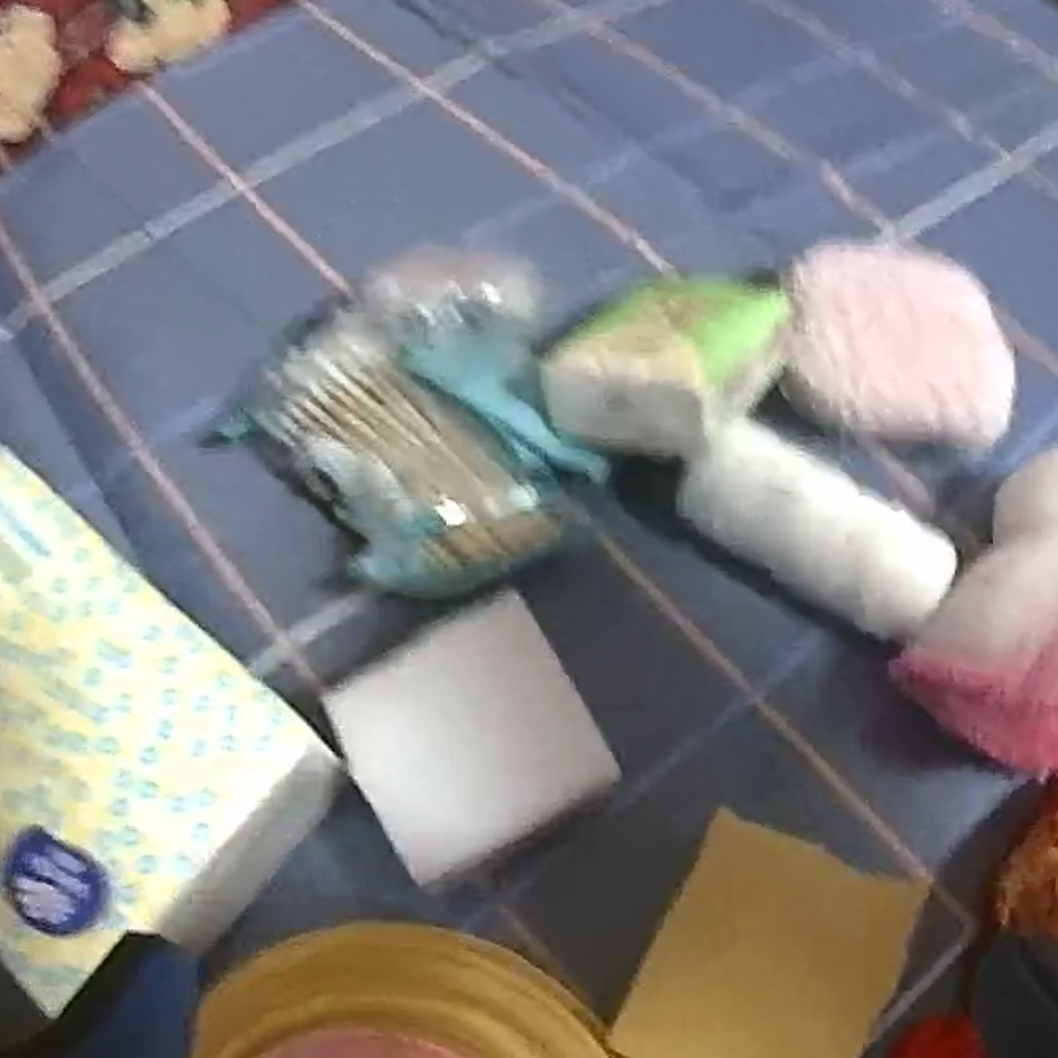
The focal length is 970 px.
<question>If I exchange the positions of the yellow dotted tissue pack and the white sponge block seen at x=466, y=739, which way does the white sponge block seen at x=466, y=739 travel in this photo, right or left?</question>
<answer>left</answer>
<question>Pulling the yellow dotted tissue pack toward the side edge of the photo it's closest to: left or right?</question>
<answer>left</answer>
